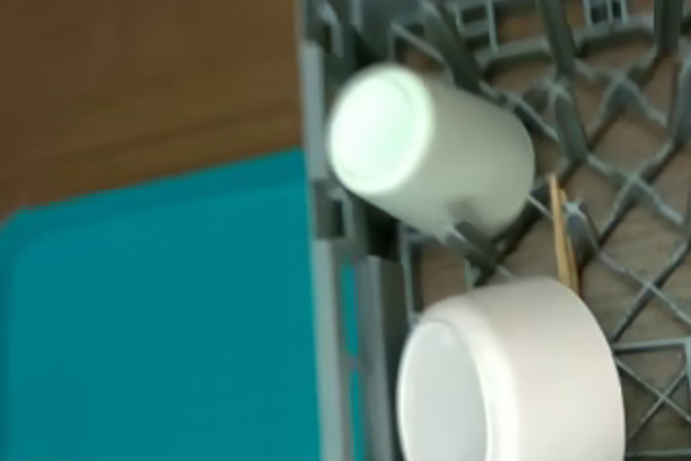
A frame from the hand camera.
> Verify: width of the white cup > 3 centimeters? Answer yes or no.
yes
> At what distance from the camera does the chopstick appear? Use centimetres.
Close to 33.2 centimeters.
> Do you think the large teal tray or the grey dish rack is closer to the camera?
Going with the grey dish rack.
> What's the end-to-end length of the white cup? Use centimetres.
Somewhere around 10.6 centimeters.
